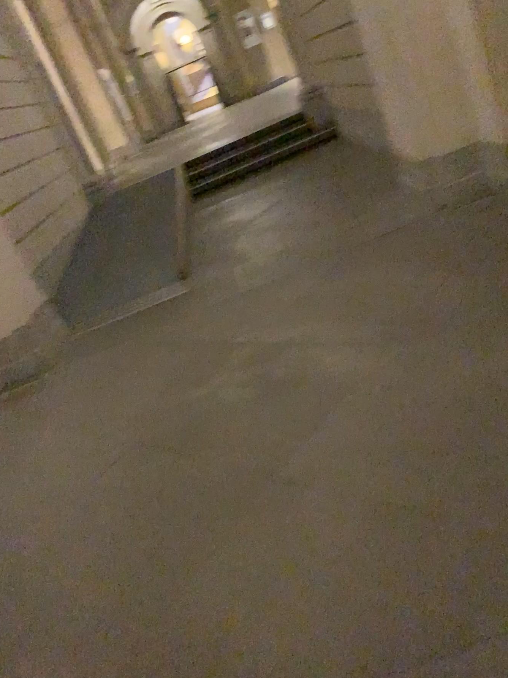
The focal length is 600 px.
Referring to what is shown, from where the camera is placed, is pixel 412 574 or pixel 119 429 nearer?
pixel 412 574

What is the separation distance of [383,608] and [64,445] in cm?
189

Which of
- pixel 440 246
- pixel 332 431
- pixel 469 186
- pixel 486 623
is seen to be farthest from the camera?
pixel 469 186

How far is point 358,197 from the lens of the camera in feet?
15.3

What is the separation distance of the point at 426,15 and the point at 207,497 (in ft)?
9.19

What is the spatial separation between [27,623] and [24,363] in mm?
2373

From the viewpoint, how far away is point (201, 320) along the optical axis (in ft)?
12.3

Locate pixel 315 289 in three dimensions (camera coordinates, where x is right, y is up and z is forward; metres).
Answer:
(0.35, 0.28, 3.45)

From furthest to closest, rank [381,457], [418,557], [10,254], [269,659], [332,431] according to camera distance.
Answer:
1. [10,254]
2. [332,431]
3. [381,457]
4. [418,557]
5. [269,659]

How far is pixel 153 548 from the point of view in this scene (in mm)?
1979

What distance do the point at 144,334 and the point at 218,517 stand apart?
210 centimetres

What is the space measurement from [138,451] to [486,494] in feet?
4.76

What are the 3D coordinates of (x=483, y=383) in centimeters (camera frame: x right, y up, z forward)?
(79, -15, 208)

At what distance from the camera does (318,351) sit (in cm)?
276

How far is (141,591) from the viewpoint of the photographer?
1.83 metres

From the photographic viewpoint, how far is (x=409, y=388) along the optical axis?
2224mm

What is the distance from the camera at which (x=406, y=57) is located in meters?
3.42

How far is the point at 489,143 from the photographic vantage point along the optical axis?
3.37 m

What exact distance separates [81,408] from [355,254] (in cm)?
183

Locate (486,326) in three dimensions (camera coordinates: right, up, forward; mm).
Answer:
(920, 50, 2397)

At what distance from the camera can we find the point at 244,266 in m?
4.34

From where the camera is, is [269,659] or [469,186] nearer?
[269,659]

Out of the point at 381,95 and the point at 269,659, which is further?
the point at 381,95
